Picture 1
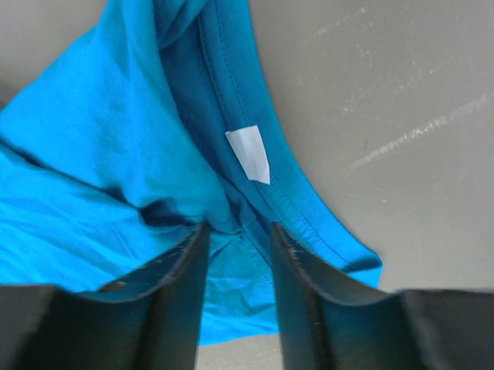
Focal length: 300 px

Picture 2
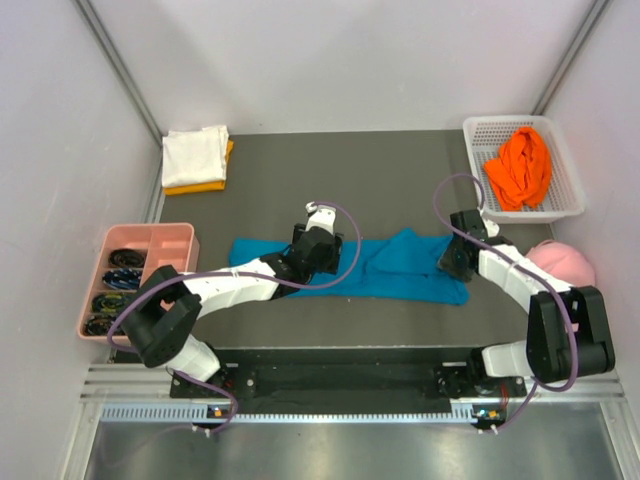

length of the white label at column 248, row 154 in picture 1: 2.7 cm.
